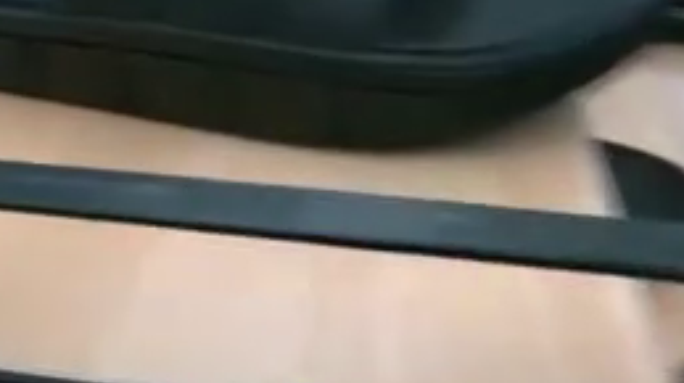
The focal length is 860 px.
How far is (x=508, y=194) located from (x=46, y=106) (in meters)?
0.114

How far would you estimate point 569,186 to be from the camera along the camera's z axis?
20.6 cm

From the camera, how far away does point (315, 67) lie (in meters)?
0.197

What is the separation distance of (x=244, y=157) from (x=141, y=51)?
3.5 centimetres

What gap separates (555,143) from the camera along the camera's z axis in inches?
8.72

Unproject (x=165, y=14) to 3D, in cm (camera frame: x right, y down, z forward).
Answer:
(-4.1, -4.1, 19.8)

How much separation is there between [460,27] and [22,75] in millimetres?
107

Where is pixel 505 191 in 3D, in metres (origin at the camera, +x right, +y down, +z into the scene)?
(0.035, 0.000, 0.201)

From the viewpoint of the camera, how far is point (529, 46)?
8.19 inches

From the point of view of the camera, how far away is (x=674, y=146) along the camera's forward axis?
548mm

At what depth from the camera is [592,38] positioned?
21.8 centimetres

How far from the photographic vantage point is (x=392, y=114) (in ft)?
0.667

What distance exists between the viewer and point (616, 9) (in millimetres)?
225

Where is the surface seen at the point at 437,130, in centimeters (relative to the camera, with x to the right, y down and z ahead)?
(2.1, -1.4, 20.8)

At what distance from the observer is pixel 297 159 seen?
20.2 cm
